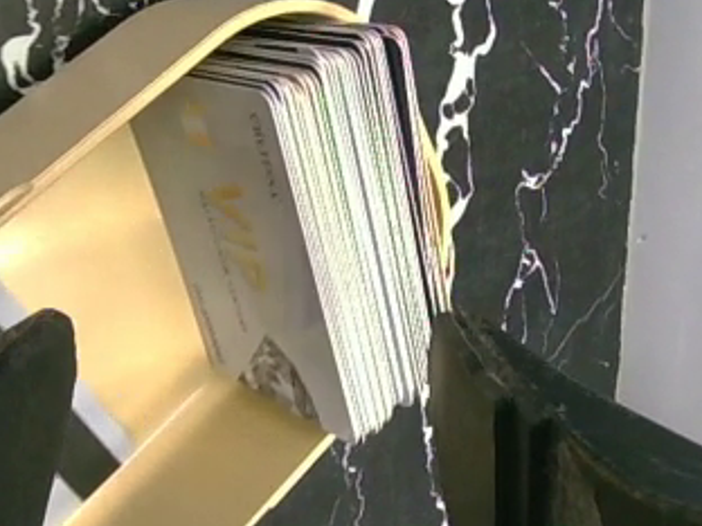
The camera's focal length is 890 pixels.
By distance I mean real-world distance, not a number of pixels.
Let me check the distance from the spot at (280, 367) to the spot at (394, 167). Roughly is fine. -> 6 centimetres
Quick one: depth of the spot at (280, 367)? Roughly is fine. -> 21 centimetres
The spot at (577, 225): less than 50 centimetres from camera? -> yes
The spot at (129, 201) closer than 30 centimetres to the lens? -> yes
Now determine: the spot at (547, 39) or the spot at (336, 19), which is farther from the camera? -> the spot at (547, 39)
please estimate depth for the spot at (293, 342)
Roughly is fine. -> 19 centimetres
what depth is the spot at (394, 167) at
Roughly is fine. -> 18 centimetres
